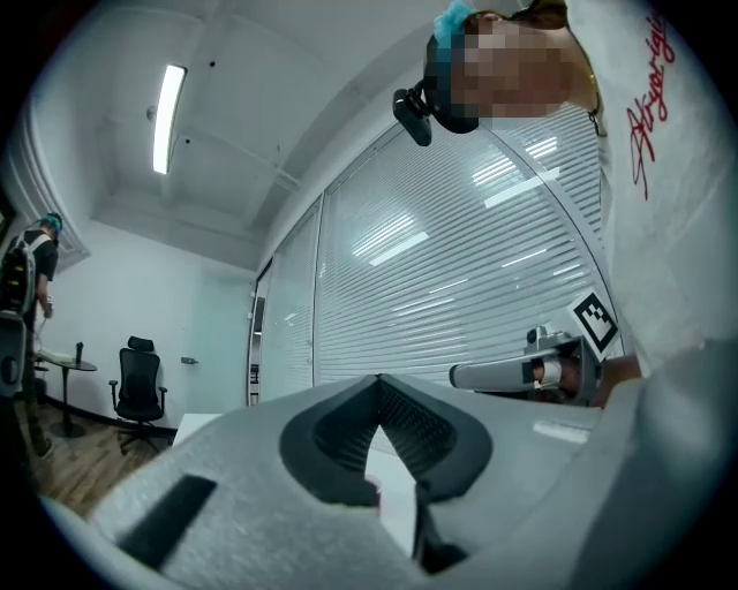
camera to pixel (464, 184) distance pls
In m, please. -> About 0.520 meters.
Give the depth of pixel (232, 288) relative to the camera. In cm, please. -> The depth is 219.5 centimeters.
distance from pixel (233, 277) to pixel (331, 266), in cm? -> Around 236.2 centimeters.
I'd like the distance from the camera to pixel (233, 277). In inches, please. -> Pixel (233, 277) sits about 88.8 inches away.
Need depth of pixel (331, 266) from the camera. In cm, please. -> Approximately 94.6 centimeters.
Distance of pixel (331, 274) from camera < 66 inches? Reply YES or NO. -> YES.
